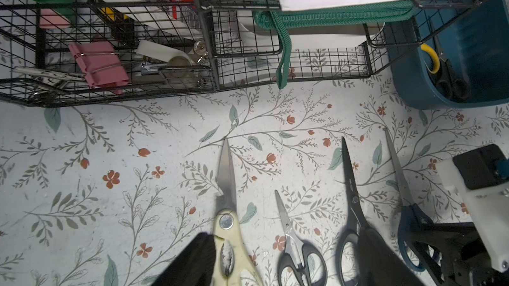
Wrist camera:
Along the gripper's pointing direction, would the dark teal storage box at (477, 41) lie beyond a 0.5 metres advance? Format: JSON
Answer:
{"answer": false}
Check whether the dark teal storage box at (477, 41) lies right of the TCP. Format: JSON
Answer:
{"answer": true}
